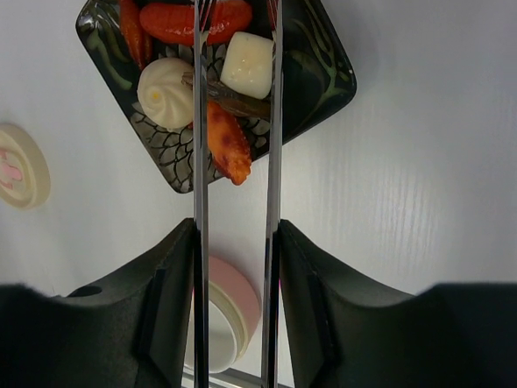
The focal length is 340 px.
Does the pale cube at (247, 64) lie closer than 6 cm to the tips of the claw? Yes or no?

No

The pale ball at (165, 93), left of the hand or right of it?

Left

